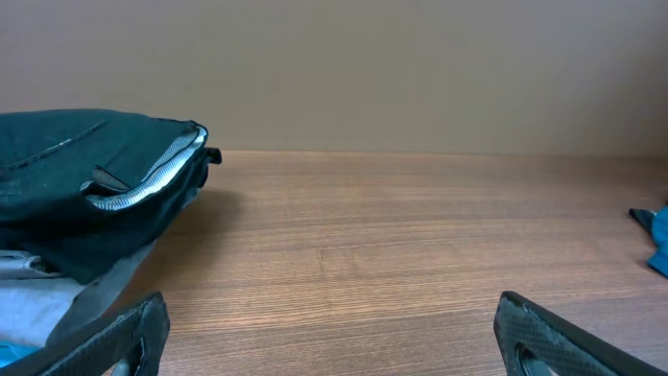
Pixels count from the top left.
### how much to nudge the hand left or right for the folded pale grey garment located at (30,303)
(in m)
left by 0.193

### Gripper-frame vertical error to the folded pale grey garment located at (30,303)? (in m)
down by 0.088

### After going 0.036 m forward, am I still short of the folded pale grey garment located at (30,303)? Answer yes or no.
Yes.

